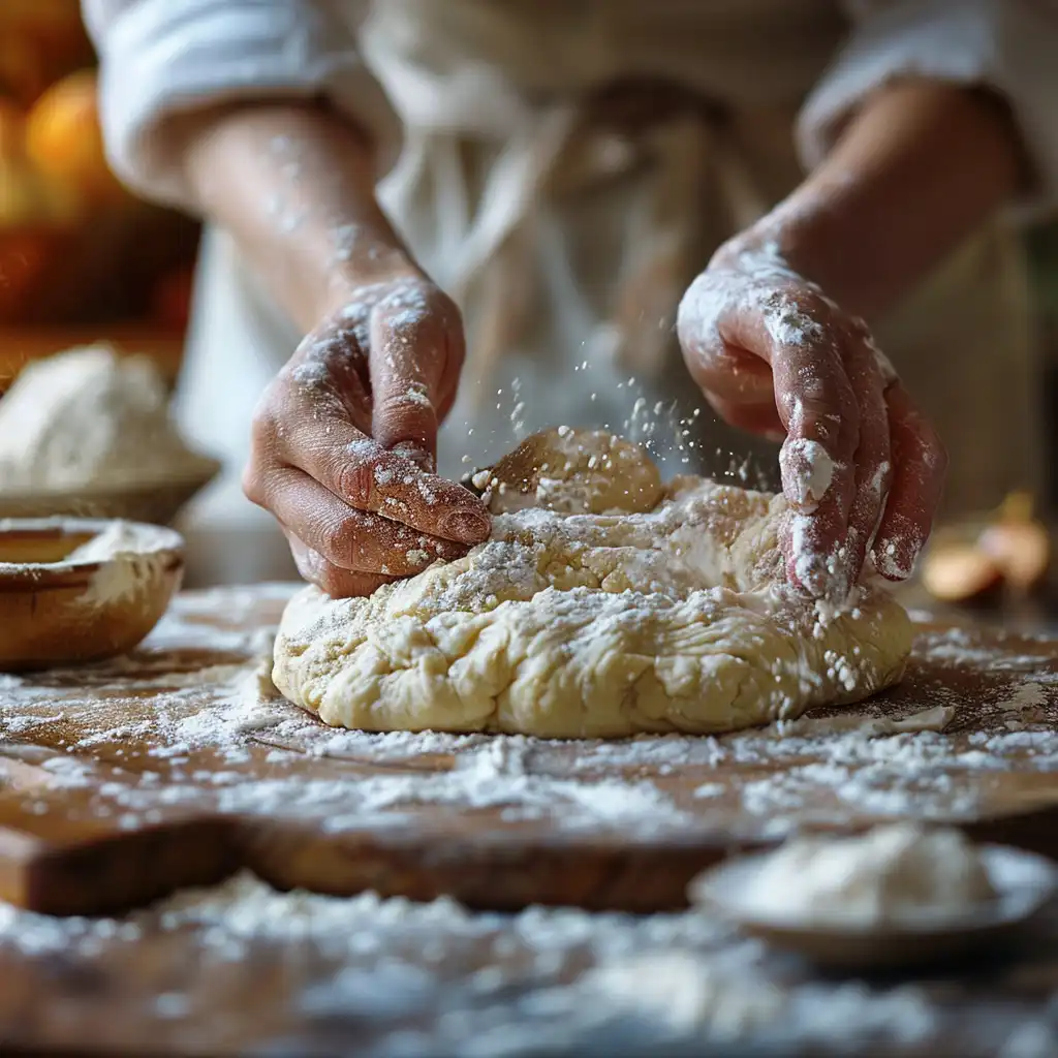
depth to the dough located at (596, 622)	34.6 in
the pile of flour located at (872, 878) depth from viewpoint	26.9 in
depth of point (765, 730)	34.2 in
camera depth of point (277, 484)	38.2 in
point (818, 446) depth (from camera)	35.5 in
point (549, 798) depth	31.1 in
